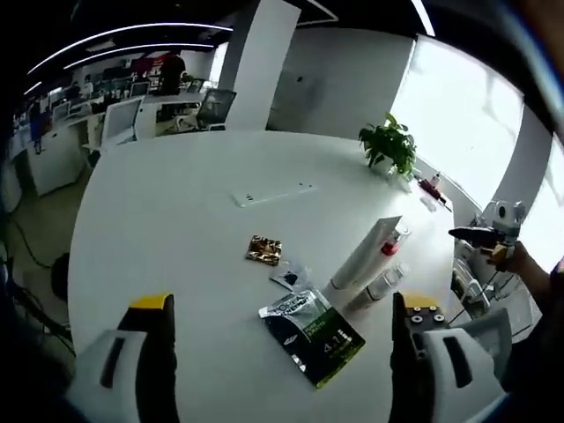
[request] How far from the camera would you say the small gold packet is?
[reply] approximately 14.0 inches
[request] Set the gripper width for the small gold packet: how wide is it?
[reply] approximately 2.5 inches
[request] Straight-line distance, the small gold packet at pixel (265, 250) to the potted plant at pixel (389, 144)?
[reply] approximately 34.3 inches
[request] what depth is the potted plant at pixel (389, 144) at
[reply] approximately 32.7 inches
